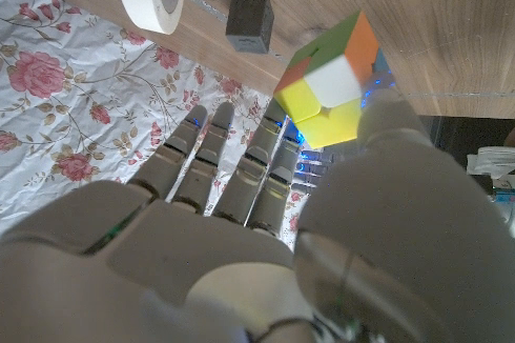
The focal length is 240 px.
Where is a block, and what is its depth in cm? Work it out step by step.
Location: (294, 96)
Opposite edges: (273, 95), (309, 88)
Apparent size = √((309 - 273)² + (95 - 88)²) = 37 px
True size ≈ 2.2 cm
Depth = focal length · true size / apparent size = 240 · 2.2 / 37 = 14.3 cm
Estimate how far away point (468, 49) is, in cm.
34.9
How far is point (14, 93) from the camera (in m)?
0.43
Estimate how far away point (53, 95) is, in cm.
46.8
